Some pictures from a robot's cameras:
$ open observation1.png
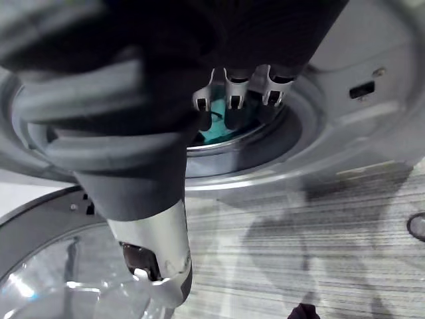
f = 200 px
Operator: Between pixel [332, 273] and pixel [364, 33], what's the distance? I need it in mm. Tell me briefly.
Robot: About 582 mm.
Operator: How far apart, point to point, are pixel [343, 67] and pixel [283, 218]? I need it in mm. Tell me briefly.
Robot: Close to 533 mm.
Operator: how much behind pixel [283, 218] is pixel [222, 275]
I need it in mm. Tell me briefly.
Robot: 99 mm.
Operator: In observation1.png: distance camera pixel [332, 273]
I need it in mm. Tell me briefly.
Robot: Roughly 514 mm from the viewpoint.
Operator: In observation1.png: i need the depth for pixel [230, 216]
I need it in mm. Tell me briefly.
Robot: About 722 mm.
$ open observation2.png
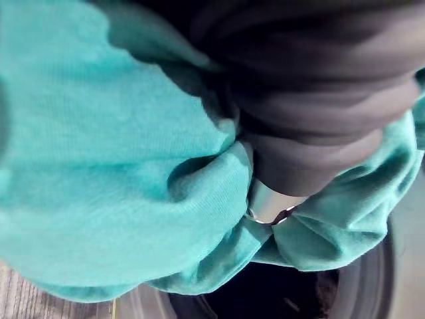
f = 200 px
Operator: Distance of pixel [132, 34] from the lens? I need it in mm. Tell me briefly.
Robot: 50 mm or so.
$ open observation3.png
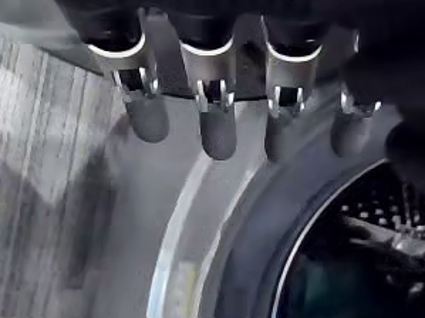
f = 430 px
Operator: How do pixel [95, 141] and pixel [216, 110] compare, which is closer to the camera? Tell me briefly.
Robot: Closer: pixel [216, 110]
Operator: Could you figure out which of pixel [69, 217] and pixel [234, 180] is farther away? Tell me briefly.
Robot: Pixel [69, 217] lies farther out.
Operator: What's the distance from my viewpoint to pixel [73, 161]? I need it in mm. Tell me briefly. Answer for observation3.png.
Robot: It's roughly 622 mm from the lens.
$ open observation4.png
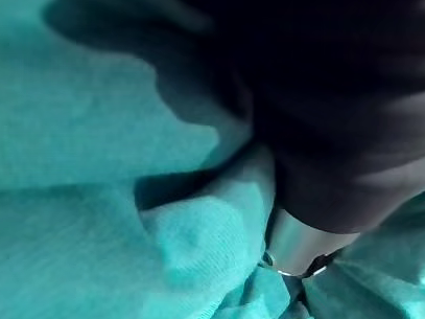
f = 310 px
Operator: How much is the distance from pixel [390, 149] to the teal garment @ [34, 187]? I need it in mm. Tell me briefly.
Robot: approx 67 mm
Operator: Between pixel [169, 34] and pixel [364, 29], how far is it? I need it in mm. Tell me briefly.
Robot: 34 mm
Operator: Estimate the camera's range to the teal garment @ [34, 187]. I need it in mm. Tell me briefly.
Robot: 58 mm from the camera.
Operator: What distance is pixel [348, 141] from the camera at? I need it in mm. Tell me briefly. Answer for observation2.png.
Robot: About 63 mm.
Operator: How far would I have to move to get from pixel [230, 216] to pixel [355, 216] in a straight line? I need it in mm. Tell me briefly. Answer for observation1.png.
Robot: It comes to 369 mm.
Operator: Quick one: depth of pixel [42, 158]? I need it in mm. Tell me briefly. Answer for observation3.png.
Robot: The camera is 605 mm from pixel [42, 158].
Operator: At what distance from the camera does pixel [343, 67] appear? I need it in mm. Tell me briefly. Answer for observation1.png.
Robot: Somewhere near 146 mm.
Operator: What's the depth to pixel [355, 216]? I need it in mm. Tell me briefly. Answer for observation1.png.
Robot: That's 501 mm.
